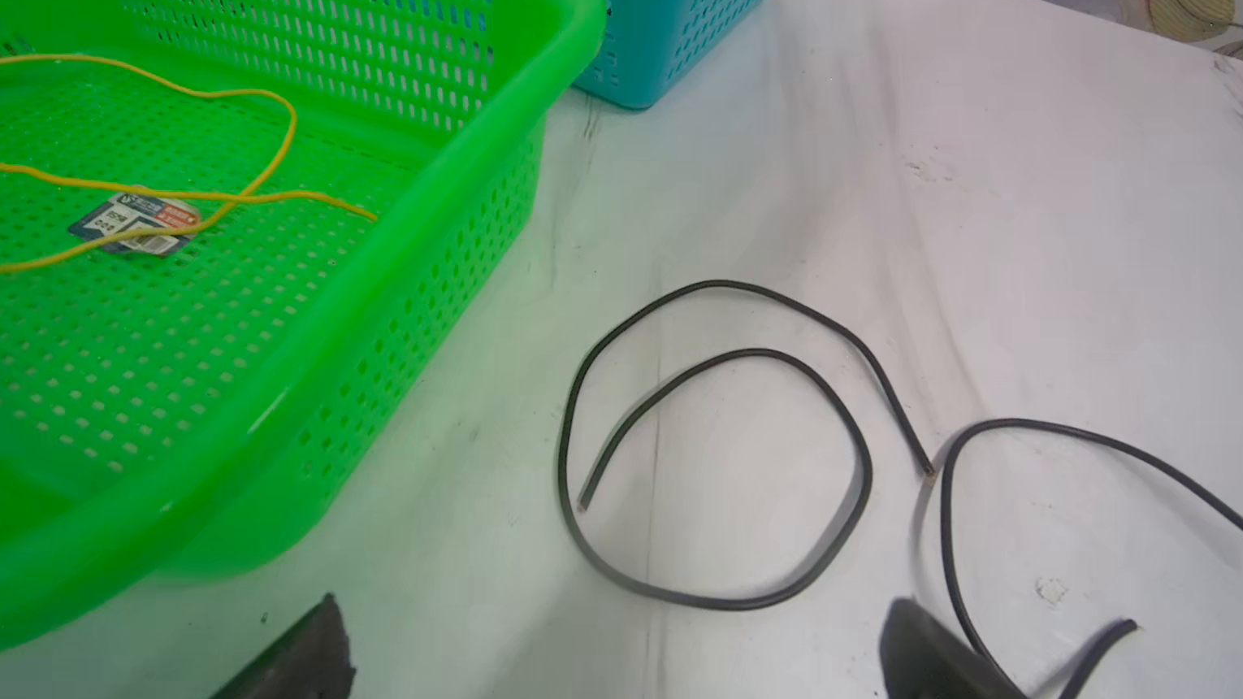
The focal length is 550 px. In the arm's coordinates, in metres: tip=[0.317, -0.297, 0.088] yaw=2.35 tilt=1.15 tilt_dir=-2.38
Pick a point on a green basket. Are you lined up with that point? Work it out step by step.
Green basket: pixel (569, 18)
Going straight down, the gripper lands at: (607, 696)
Gap right in the image ≈ -0.017 m
Gap up in the image ≈ 0.172 m
Image right, in the arm's axes = (cos(yaw), sin(yaw)) = (cos(2.35), sin(2.35)) = (-0.703, 0.711)
Image up, in the arm's axes = (-sin(yaw), cos(yaw)) = (-0.711, -0.703)
Move = gap right × image right + gap up × image up = -0.017 × (-0.703, 0.711) + 0.172 × (-0.711, -0.703) = (-0.110, -0.133) m
Goal = tip + move = (0.317, -0.297) + (-0.110, -0.133) = (0.207, -0.430) m
Distance to move = √((-0.110)² + (-0.133)²) = 0.173 m
Lined up (within 0.02 m)? 0.173 ≥ 0.02, so no
